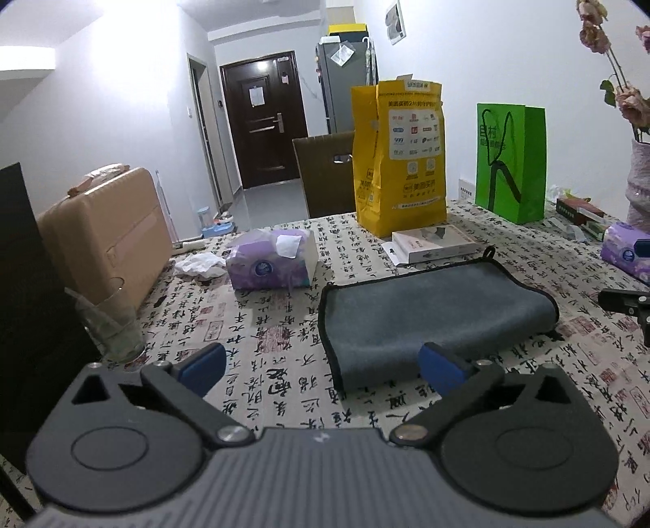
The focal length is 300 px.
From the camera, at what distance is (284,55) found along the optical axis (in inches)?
145.97

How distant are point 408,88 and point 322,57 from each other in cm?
276.0

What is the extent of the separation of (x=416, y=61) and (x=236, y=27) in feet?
10.72

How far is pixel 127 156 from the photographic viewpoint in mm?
2299

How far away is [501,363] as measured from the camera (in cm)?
28.1

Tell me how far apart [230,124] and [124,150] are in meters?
2.27

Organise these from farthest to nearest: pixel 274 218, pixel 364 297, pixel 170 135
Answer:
pixel 274 218
pixel 170 135
pixel 364 297

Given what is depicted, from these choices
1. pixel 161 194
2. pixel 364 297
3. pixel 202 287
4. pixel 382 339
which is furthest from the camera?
pixel 161 194

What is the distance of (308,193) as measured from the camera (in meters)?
1.26

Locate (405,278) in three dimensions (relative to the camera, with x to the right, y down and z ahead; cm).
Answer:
(12.2, 1.2, 44.1)

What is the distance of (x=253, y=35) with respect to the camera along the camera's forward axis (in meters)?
3.49

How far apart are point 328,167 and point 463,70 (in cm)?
91.8

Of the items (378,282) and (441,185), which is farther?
(441,185)

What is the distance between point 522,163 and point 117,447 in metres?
0.72

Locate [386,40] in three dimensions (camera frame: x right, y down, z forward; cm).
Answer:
(55.5, -202.7, 207.0)

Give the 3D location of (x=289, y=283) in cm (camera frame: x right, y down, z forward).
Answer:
(-5.3, 2.0, 47.5)

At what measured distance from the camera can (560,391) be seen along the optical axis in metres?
0.07

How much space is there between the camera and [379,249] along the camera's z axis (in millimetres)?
565

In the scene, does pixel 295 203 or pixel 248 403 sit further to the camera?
pixel 295 203

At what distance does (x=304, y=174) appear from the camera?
4.045ft

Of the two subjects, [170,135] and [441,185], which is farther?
[170,135]

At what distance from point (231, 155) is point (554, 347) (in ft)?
15.70

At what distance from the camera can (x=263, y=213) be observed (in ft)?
11.19
